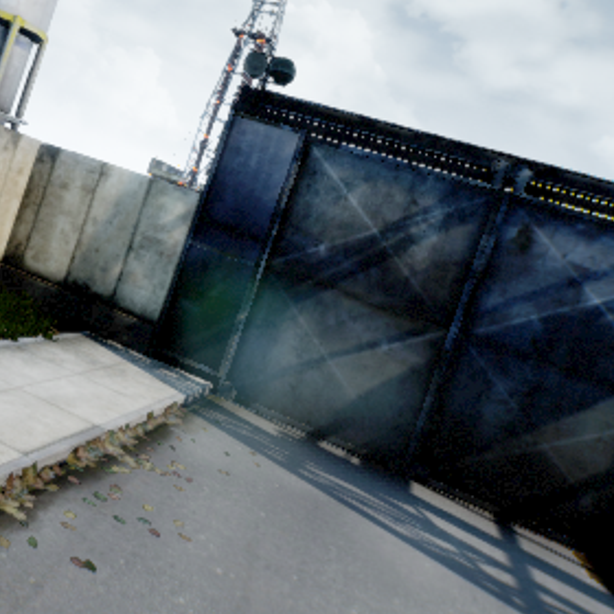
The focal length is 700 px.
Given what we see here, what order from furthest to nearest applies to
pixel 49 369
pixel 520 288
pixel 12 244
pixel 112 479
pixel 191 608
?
pixel 12 244 → pixel 520 288 → pixel 49 369 → pixel 112 479 → pixel 191 608

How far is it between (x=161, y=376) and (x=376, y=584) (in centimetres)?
621

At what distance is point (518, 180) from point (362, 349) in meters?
4.23

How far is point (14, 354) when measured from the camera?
36.4 ft

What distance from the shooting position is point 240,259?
47.3 ft

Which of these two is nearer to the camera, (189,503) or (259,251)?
(189,503)

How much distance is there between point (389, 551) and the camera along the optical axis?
9.96m

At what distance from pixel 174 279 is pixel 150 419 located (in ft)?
14.0

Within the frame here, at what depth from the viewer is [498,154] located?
46.0ft

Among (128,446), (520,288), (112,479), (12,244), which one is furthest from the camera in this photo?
(12,244)

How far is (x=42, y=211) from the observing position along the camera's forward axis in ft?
49.4

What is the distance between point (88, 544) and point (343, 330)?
26.7 ft

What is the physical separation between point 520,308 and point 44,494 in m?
9.40

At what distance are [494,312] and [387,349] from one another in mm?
2050

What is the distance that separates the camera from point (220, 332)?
47.6 feet

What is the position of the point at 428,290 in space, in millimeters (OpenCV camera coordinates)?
(2198, -384, 13997)

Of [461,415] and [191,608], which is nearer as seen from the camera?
[191,608]

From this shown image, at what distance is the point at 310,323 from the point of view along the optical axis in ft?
46.9

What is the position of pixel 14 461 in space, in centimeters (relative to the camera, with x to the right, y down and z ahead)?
(-315, 165, 732)

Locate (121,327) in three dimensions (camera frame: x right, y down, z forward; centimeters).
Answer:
(-401, 43, 1479)

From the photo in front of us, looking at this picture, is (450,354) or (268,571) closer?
(268,571)

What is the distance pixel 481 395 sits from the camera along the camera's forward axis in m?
13.9

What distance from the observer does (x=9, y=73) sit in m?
31.9
